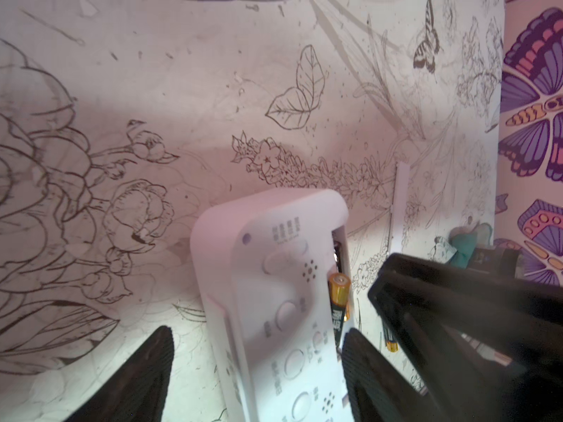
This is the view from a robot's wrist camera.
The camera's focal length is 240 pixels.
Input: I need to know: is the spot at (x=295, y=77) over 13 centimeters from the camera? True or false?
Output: true
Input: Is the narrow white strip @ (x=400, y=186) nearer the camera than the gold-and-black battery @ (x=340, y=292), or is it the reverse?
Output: the gold-and-black battery
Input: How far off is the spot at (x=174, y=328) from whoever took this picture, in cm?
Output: 11.8 centimeters
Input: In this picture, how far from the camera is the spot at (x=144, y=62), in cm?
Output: 10.3 centimeters
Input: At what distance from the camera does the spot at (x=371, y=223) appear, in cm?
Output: 23.6 centimeters
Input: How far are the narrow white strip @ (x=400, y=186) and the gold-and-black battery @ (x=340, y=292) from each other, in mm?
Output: 181 millimeters
